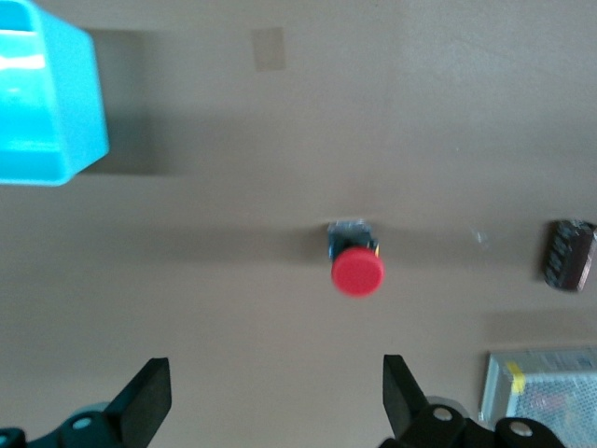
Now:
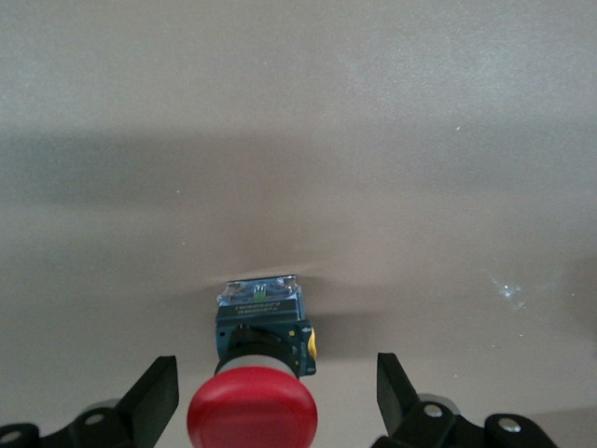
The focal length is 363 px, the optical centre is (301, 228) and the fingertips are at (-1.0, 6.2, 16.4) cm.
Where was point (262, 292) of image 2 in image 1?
[351, 227]
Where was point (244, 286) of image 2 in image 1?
[340, 224]
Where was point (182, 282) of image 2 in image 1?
[306, 220]
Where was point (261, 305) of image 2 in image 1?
[352, 232]
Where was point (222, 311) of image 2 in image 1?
[332, 234]
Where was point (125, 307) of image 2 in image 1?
[273, 231]
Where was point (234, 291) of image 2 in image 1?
[335, 226]
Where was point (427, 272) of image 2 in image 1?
[435, 223]
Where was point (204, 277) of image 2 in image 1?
[318, 218]
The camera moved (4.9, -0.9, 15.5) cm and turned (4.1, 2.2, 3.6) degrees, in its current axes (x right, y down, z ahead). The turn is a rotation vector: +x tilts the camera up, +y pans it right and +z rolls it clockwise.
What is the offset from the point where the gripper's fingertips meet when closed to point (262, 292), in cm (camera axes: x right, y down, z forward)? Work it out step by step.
Same point in image 1: (351, 227)
Lens distortion: small
Without the rotation = (351, 227) rotated by (-4.1, -2.2, -3.6) degrees = (338, 250)
Disparity in x = 338 − 262 = 76 px
Pixels from centre = 338 − 301 = 37 px
Depth = (focal length × move right − pixels from centre × move ahead) ÷ disparity = (363 × 4.9 − 37 × 15.5) ÷ 76 = (1778.7 − 573.5) ÷ 76 = 1205.2 ÷ 76 = 15.9 cm
Right of the camera = (x − centre x) × depth ÷ focal length = (262 − 301) × 15.9 ÷ 363 = -1.7 cm
Down from the camera = (y − centre y) × depth ÷ focal length = (292 − 228) × 15.9 ÷ 363 = 2.8 cm
From the fingertips = (right, down, depth) − fingertips = (-1.7, 2.8, 15.9) − (-1.0, 6.2, 16.4) = (-0.7, -3.4, -0.5) cm
Between the fingers? no
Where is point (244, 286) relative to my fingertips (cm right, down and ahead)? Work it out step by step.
Same point in image 1: (340, 224)
Lens distortion: small
Without the rotation = (340, 224) rotated by (-4.1, -2.2, -3.6) degrees = (326, 248)
Disparity in x = 326 − 244 = 82 px
Pixels from centre = 326 − 301 = 25 px
Depth = (focal length × move right − pixels from centre × move ahead) ÷ disparity = (363 × 4.9 − 25 × 15.5) ÷ 82 = (1778.7 − 387.5) ÷ 82 = 1391.2 ÷ 82 = 17.0 cm
Right of the camera = (x − centre x) × depth ÷ focal length = (244 − 301) × 17.0 ÷ 363 = -2.7 cm
Down from the camera = (y − centre y) × depth ÷ focal length = (286 − 228) × 17.0 ÷ 363 = 2.7 cm
From the fingertips = (right, down, depth) − fingertips = (-2.7, 2.7, 17.0) − (-1.0, 6.2, 16.4) = (-1.7, -3.5, 0.6) cm
Between the fingers? no
